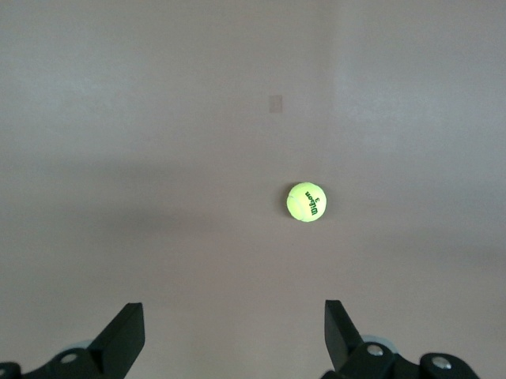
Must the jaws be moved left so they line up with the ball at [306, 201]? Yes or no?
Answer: No.
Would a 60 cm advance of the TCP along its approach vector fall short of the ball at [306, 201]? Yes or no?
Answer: No.
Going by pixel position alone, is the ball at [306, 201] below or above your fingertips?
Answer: Above.
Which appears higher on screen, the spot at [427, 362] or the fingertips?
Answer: The fingertips.
